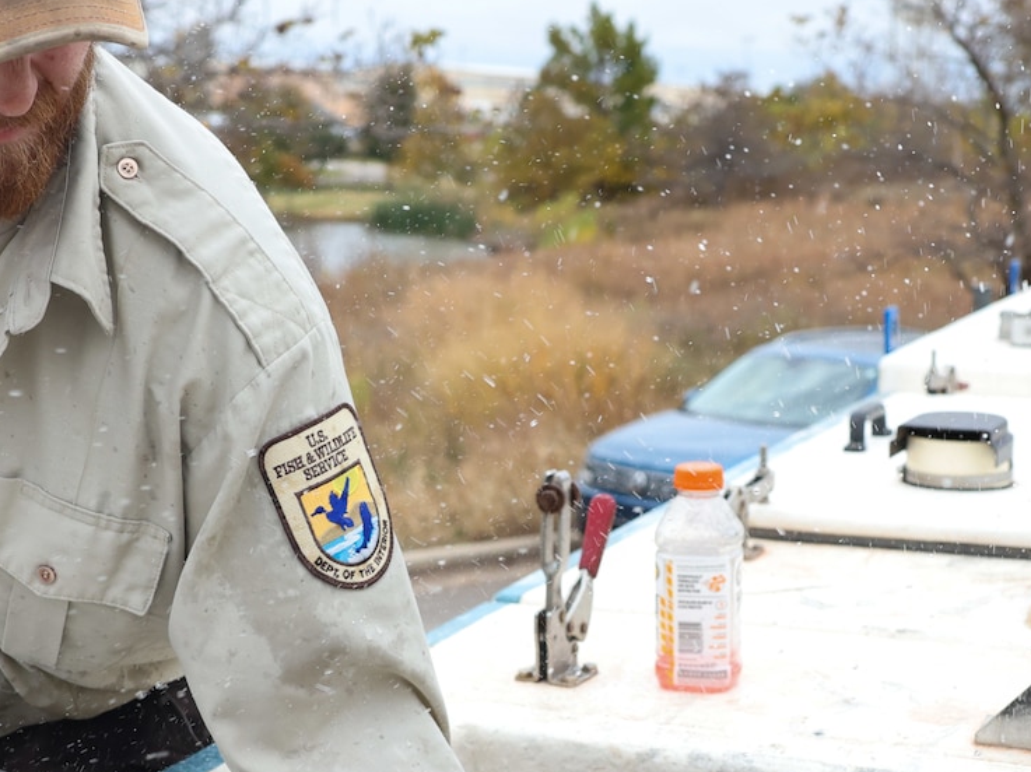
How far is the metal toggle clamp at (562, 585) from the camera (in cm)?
248.2
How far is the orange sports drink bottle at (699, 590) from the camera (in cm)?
244.3
